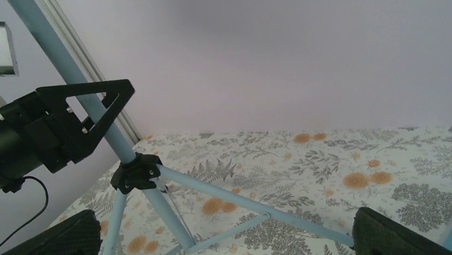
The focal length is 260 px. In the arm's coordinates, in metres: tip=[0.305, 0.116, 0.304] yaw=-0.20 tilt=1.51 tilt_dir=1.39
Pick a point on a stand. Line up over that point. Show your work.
Stand: pixel (143, 171)
Spot straight below the gripper: below the picture
Gap right in the picture ≈ -0.134 m
Gap up in the picture ≈ 0.177 m
Picture right, in the arm's axes = (cos(yaw), sin(yaw)) = (cos(-0.20), sin(-0.20)) = (0.980, -0.199)
Picture up, in the arm's axes = (-sin(yaw), cos(yaw)) = (0.199, 0.980)
Move = gap right × picture right + gap up × picture up = -0.134 × (0.980, -0.199) + 0.177 × (0.199, 0.980) = (-0.096, 0.200) m
Target = tip + move = (0.305, 0.116) + (-0.096, 0.200) = (0.209, 0.316) m
Length of the move = √((-0.096)² + 0.200²) = 0.222 m
Lined up before the move (within 0.02 m)? 0.222 ≥ 0.02, so no
